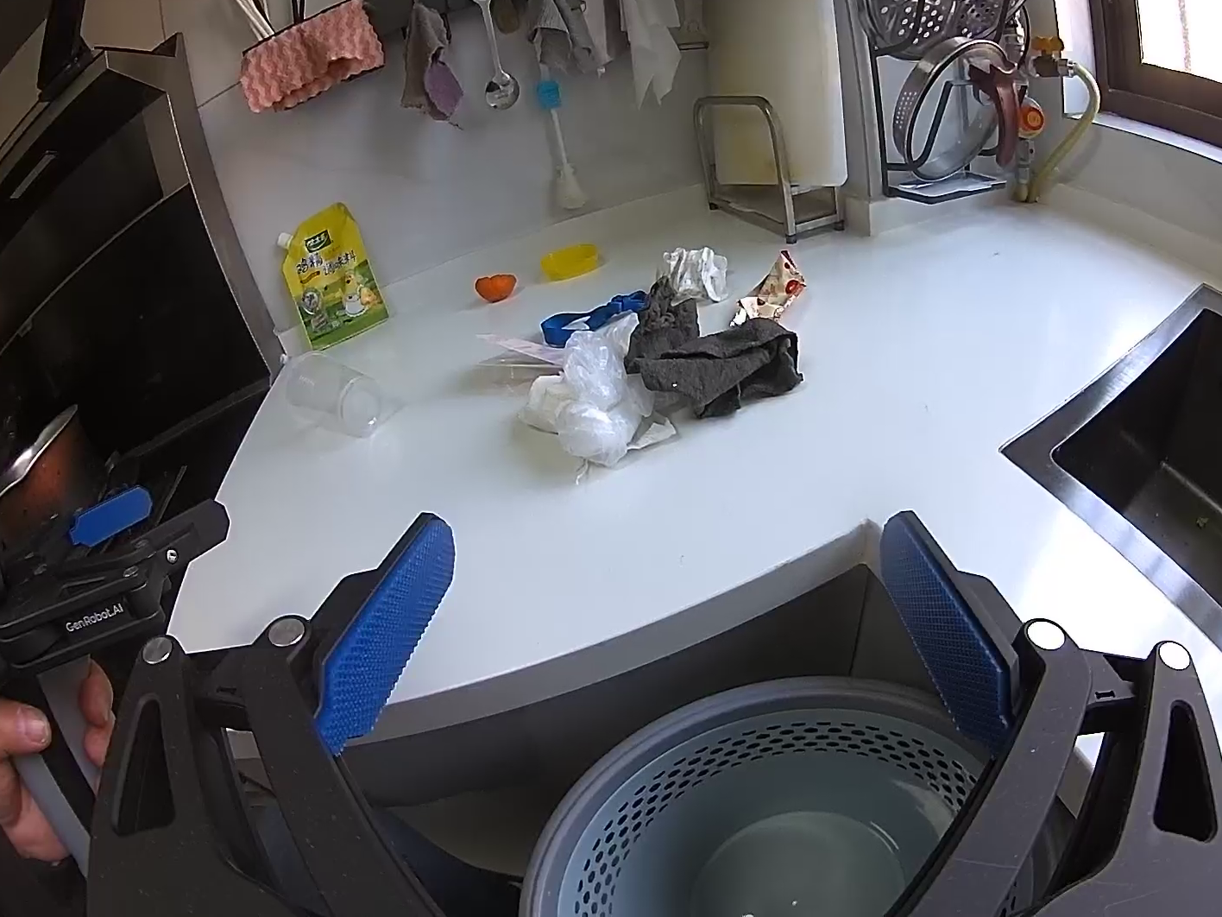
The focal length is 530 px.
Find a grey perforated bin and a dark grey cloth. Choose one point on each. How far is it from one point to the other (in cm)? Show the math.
Grey perforated bin: at (805, 798), depth ≈ 30.3 cm
Dark grey cloth: at (748, 361), depth ≈ 33.2 cm
Gap in the image plane ≈ 33.5 cm
Depth gap = 33.2 - 30.3 = 2.9 cm
Straight-line distance = √(gap in the image plane² + depth gap²) = √(33.5² + 2.9²) = 33.6 cm
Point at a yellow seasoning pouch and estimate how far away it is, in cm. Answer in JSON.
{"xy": [330, 283], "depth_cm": 60.0}
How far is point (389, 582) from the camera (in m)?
0.08
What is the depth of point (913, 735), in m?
0.22
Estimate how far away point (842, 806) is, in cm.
29.4
